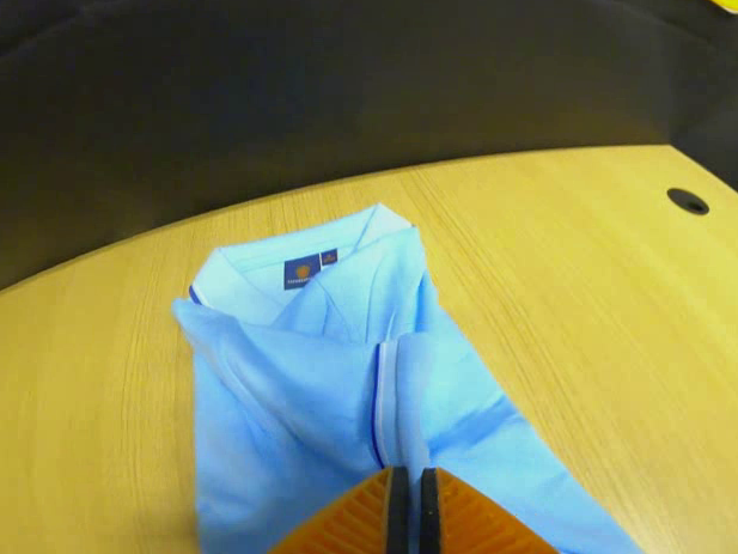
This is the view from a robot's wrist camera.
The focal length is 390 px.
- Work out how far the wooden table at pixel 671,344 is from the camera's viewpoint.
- Looks like 19 cm.
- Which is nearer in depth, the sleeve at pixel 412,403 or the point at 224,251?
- Should be the sleeve at pixel 412,403.
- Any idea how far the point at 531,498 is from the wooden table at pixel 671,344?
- Around 15 cm, point to point.
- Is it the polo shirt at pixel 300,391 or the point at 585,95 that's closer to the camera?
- The polo shirt at pixel 300,391 is closer.
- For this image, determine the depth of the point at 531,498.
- That's 14 cm.
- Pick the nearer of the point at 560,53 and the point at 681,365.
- The point at 681,365, I think.
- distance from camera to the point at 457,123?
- 31 cm or so.
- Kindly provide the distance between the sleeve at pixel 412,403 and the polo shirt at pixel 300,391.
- Around 6 cm.
